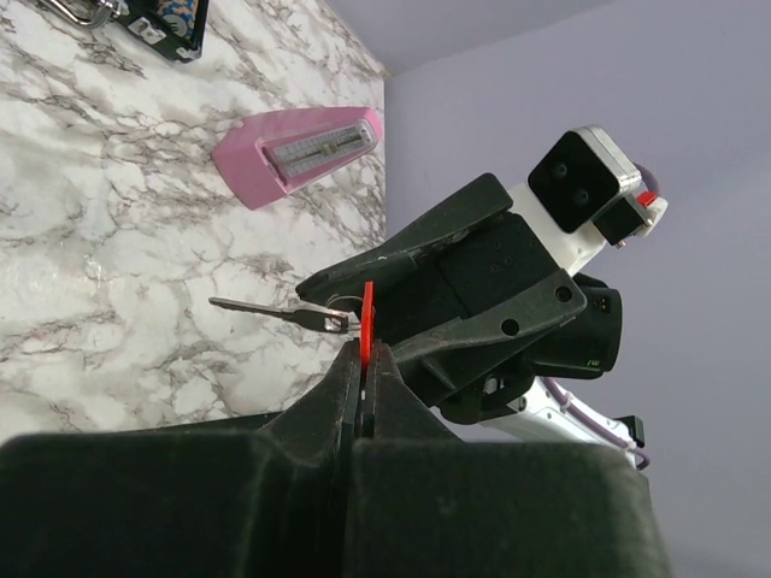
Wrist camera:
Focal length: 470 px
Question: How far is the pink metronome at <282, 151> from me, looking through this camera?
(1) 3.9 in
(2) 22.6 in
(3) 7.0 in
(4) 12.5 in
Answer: (2)

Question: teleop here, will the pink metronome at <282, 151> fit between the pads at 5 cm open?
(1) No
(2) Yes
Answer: (1)

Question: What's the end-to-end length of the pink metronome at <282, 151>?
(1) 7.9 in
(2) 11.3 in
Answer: (1)

